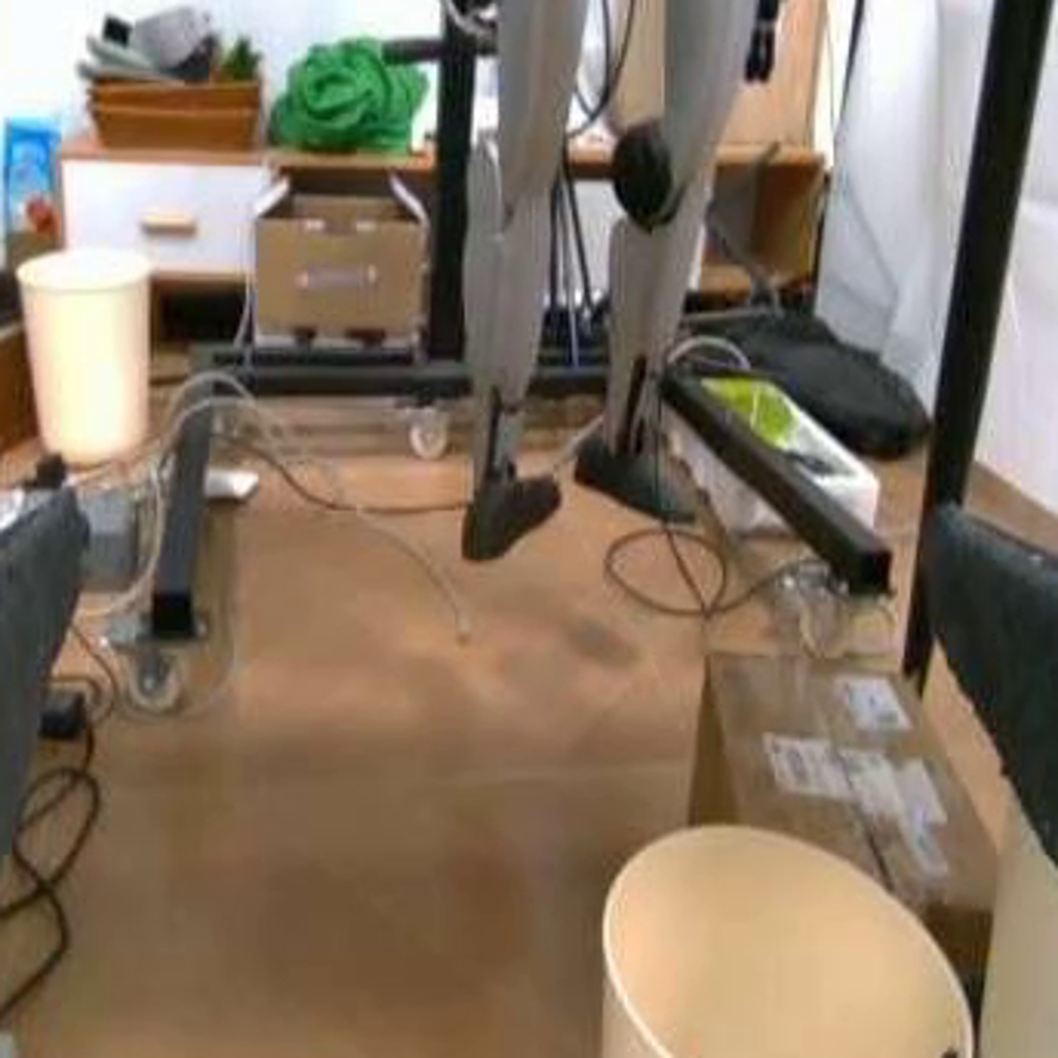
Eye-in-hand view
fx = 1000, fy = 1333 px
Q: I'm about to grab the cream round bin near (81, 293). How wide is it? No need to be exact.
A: 21 centimetres
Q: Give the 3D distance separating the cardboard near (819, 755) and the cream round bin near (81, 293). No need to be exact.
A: 136 centimetres
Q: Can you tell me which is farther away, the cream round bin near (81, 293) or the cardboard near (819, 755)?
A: the cream round bin
